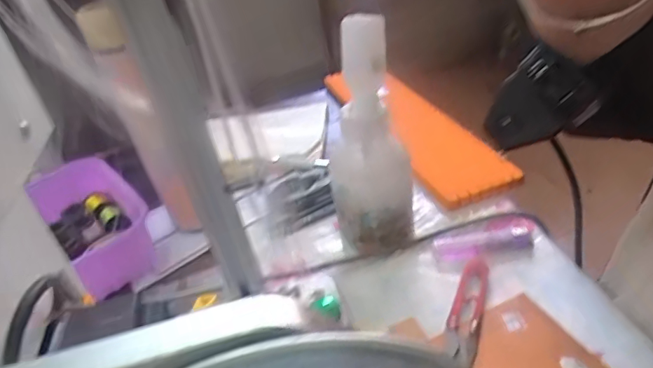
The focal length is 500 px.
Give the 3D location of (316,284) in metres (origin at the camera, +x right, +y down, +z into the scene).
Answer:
(-0.008, 0.078, 0.388)

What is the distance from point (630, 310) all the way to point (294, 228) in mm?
277

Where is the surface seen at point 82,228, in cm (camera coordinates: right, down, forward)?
(-23.8, 4.3, 48.2)

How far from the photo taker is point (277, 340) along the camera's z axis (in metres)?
0.117

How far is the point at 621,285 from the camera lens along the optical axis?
1.167 ft

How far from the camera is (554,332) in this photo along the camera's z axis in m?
0.341

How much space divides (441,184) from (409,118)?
133mm

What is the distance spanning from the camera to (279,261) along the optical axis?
45.1cm

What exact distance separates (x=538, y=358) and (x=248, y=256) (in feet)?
0.828

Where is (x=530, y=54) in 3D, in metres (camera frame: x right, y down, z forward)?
(0.098, -0.062, 0.242)

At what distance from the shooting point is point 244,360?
115mm

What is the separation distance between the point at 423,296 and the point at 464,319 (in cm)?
3.7

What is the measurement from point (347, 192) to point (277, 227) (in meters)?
0.100

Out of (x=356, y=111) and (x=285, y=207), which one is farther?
(x=285, y=207)

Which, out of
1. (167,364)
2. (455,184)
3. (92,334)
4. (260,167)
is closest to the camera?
(167,364)

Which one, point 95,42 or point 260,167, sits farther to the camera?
point 260,167

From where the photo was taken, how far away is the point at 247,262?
45.2cm

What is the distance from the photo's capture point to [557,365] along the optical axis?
0.317 m

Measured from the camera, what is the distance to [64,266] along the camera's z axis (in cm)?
32.2

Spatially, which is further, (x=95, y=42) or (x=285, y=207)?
(x=285, y=207)

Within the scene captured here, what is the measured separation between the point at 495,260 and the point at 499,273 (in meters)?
0.014

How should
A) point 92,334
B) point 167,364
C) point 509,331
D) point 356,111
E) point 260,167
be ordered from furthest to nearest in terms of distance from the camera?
point 260,167 > point 356,111 > point 509,331 > point 92,334 > point 167,364

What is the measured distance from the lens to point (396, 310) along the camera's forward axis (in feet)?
1.221
